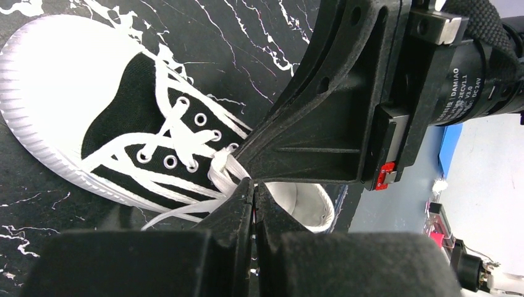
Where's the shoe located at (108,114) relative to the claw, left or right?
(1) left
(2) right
(1)
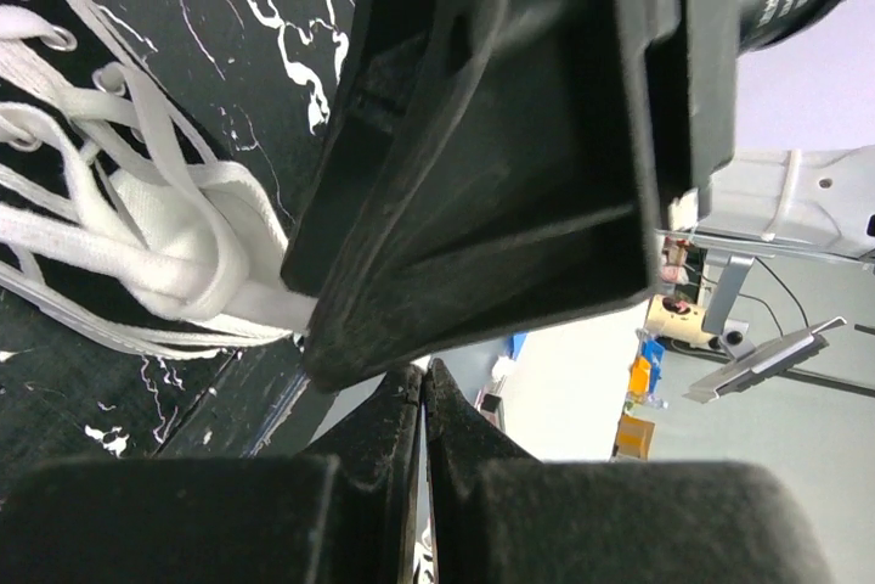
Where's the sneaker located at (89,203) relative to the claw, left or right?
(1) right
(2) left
(2)
